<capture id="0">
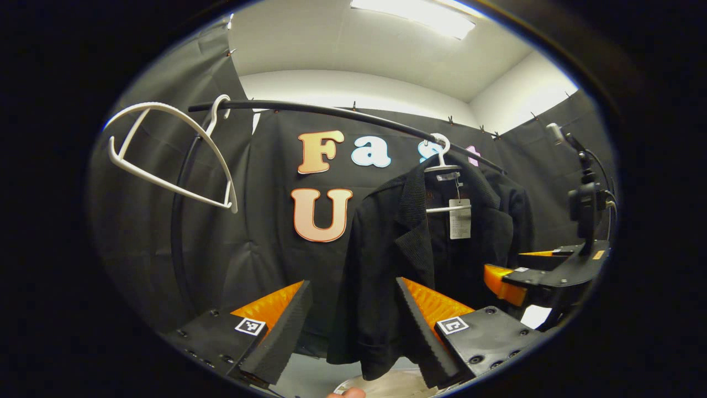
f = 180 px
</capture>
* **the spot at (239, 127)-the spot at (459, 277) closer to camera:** the spot at (459, 277)
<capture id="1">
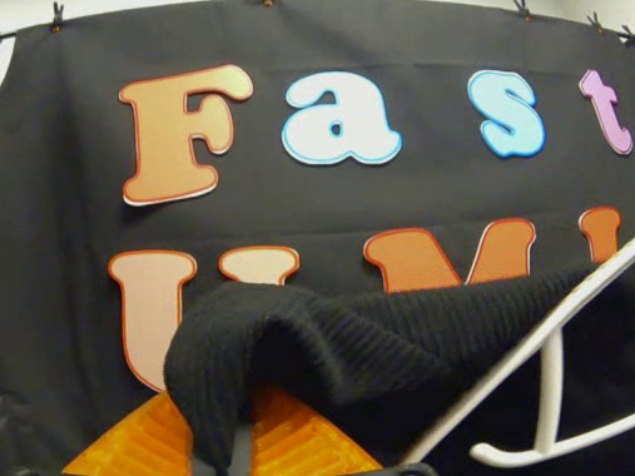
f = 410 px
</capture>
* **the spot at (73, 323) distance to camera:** 672 millimetres
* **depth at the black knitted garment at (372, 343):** 130 millimetres
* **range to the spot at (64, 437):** 600 millimetres
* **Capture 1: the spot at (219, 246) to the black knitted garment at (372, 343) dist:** 599 millimetres
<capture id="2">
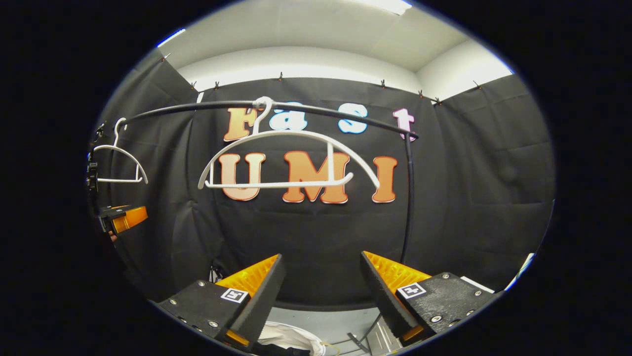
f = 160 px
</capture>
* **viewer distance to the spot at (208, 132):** 873 millimetres
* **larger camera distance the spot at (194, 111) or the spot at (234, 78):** the spot at (234, 78)
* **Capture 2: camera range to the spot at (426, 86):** 1269 millimetres
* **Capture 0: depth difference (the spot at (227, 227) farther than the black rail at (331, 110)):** 462 millimetres
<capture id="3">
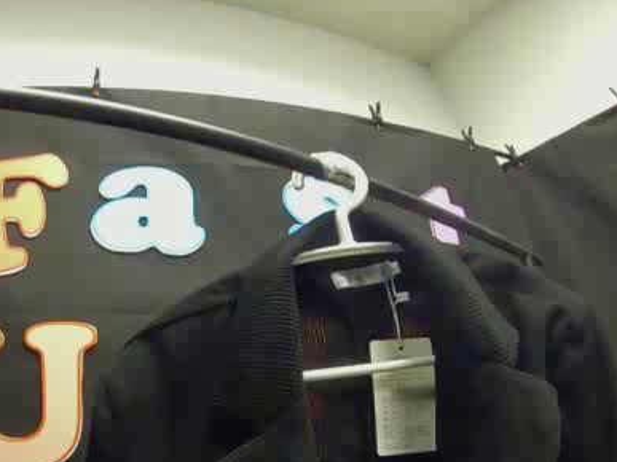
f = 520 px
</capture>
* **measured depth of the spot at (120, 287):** 936 millimetres
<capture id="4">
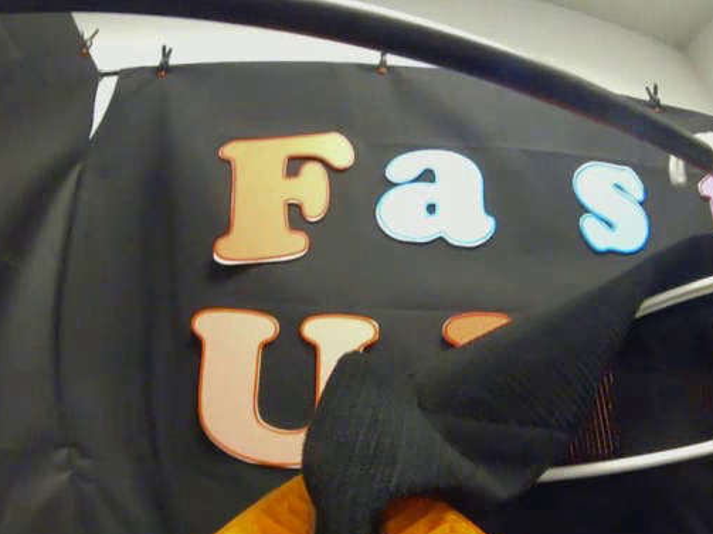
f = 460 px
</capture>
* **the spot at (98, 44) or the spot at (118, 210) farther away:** the spot at (98, 44)
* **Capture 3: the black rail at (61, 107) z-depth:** 294 millimetres
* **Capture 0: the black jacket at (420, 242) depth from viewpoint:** 289 millimetres
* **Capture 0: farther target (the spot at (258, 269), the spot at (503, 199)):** the spot at (258, 269)
